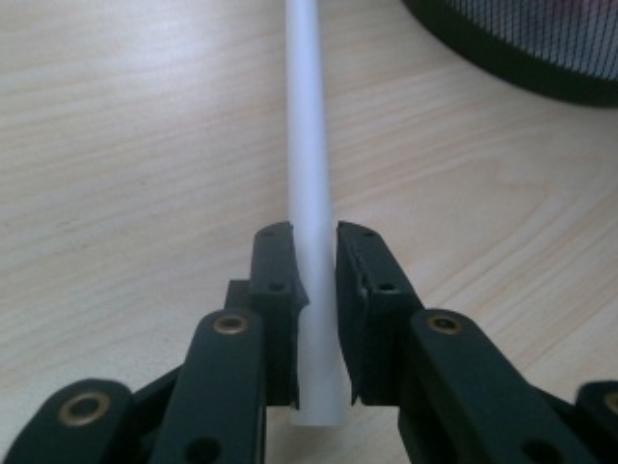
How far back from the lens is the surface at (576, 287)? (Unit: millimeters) 166 mm
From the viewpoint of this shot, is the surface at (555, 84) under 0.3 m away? yes
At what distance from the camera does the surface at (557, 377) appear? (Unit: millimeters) 144 mm
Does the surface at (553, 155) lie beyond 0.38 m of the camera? no
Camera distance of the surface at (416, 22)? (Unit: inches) 9.4 in
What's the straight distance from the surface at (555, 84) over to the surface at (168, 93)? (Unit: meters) 0.192 m
